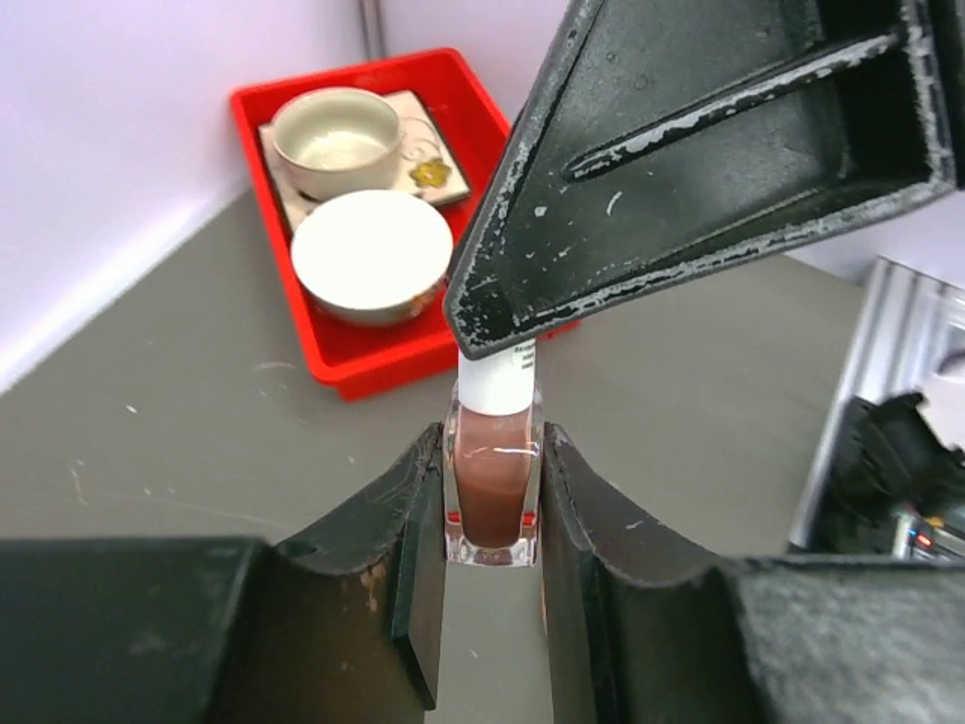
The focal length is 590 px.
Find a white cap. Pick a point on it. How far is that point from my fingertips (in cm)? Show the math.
Where the fingertips would meet: at (494, 438), depth ≈ 14.9 cm
White cap: at (498, 383), depth ≈ 11.7 cm
Forward = object depth − fingertip depth = 11.7 − 14.9 = -3.2 cm
Right of the fingertips ≈ 0.1 cm
Down from the fingertips ≈ -1.5 cm
Total distance = √(forward² + right² + down²) = √((-3.2)² + 0.1² + (-1.5)²) = 3.5 cm
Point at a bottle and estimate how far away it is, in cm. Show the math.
Pixel: (493, 421)
Edges: (444, 453), (540, 453)
Size in pixels = 540 − 444 = 96 px
True size ≈ 2.0 cm
Depth = focal length × true size ÷ size in pixels = 590 × 2.0 ÷ 96 = 12.3 cm
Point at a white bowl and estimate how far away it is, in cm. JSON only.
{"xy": [373, 249], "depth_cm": 58.8}
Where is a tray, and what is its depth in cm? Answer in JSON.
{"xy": [424, 353], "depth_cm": 52.2}
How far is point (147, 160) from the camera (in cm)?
63.5
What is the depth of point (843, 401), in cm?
59.3
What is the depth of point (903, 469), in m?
0.425
